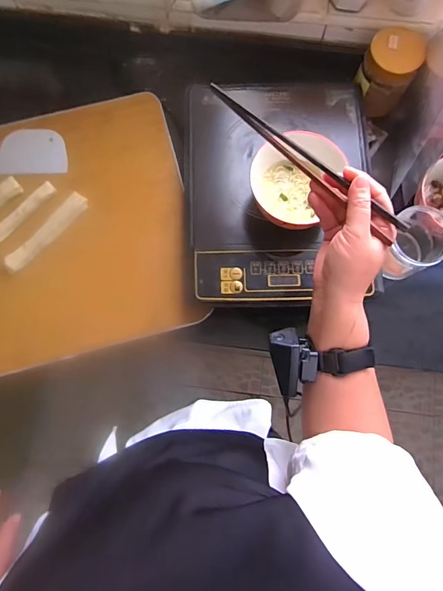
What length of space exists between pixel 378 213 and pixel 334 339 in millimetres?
128

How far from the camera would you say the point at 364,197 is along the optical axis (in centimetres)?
35.3

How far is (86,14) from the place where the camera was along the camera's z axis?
639mm

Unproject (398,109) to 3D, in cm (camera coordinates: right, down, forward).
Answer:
(30.3, -31.8, 66.1)

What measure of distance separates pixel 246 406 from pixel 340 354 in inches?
8.52

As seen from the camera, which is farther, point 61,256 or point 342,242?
point 61,256

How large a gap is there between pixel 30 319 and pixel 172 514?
457 millimetres

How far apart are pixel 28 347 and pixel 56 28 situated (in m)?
0.521

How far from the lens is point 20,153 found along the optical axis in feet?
2.056

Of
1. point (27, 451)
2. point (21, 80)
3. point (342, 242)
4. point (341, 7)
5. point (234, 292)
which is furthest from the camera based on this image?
point (27, 451)

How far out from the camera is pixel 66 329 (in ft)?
2.000

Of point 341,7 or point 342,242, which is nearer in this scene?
point 342,242

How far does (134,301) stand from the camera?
604mm

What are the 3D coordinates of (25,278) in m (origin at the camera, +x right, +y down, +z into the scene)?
(-0.306, -0.026, 0.605)

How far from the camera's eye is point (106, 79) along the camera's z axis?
69.1 cm

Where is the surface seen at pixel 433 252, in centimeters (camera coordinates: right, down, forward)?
(30.7, -6.2, 55.9)

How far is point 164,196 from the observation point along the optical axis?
1.943ft

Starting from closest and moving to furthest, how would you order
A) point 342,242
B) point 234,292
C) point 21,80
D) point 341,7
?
1. point 342,242
2. point 234,292
3. point 341,7
4. point 21,80

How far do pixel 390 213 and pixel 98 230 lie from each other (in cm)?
43.2

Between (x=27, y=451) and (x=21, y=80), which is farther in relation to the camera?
(x=27, y=451)

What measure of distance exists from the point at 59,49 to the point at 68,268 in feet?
1.239

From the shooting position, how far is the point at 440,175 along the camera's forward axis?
0.604 metres

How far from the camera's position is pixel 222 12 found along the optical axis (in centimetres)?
57.1
